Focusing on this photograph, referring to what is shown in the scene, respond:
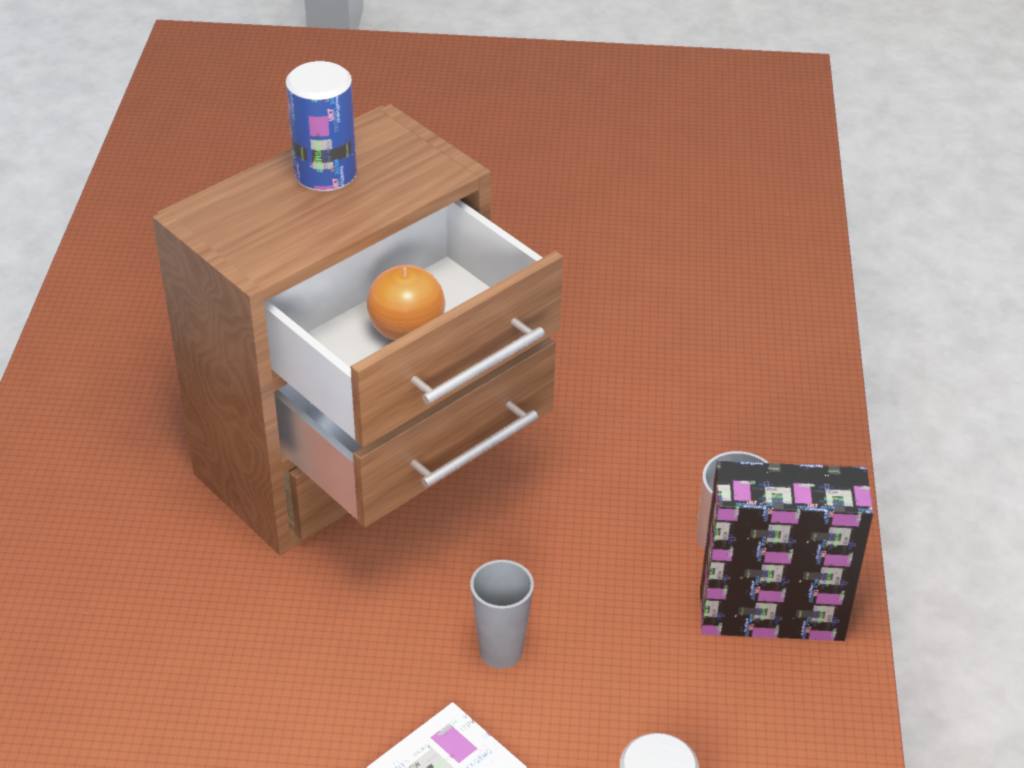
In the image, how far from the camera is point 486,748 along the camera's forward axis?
1727mm

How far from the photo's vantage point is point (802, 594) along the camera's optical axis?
5.996 feet

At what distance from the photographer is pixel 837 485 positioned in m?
1.766

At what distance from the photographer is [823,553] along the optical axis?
1.783 m

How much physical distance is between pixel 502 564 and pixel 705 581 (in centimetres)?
22.4

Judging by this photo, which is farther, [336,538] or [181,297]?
[336,538]

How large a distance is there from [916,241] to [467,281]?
5.862 feet

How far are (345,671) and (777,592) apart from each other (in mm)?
463

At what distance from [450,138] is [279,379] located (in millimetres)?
853

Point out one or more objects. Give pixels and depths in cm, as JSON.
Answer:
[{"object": "cup", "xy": [501, 610], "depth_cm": 176.5}, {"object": "box", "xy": [784, 550], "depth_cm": 178.3}]

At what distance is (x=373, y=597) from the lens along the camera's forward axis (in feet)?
6.281

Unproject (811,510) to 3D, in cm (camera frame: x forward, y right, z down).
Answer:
(174.1, 30.0, 12.7)

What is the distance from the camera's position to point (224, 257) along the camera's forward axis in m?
1.743

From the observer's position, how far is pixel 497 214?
7.952 ft

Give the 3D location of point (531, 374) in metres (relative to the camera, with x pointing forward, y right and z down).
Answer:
(1.867, 0.021, -0.010)

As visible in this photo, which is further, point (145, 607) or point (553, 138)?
point (553, 138)

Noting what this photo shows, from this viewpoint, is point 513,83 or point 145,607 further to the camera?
point 513,83

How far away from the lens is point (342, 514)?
1.977 m
